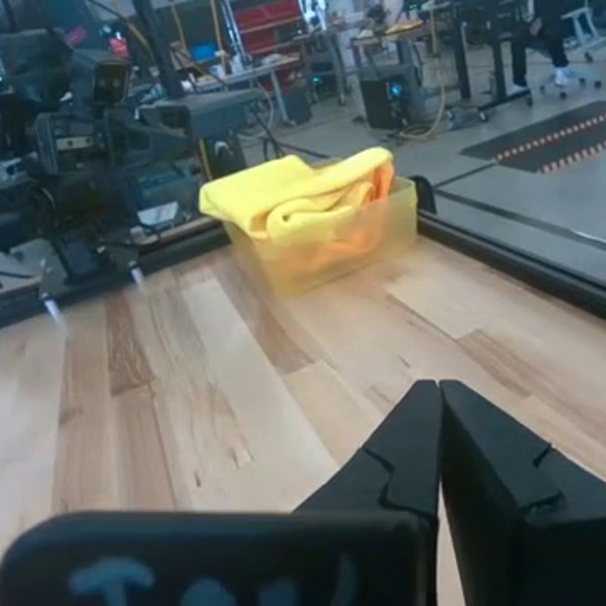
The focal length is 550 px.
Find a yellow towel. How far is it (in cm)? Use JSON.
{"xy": [283, 199], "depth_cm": 57.4}
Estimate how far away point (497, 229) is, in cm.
268.0
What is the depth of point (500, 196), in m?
3.088
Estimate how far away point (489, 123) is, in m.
4.490
